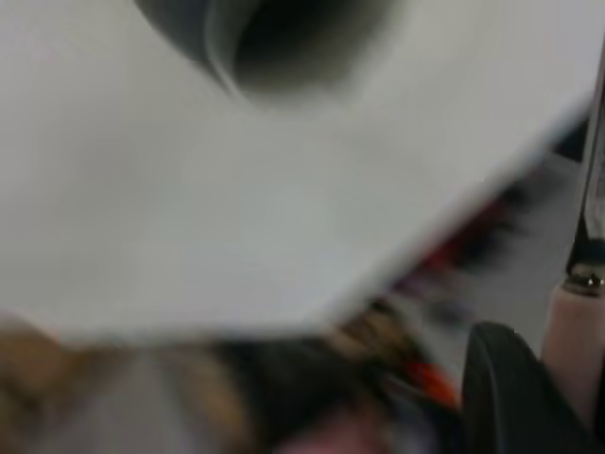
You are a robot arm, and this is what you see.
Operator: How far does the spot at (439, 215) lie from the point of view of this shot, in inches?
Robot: 27.6
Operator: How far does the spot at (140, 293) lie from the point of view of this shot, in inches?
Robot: 18.4
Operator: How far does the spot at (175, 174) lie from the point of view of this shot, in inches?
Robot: 15.0
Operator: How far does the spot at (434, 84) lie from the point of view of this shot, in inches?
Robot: 18.7
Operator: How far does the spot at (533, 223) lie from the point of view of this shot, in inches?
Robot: 57.7
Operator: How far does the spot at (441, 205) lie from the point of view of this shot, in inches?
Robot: 26.9
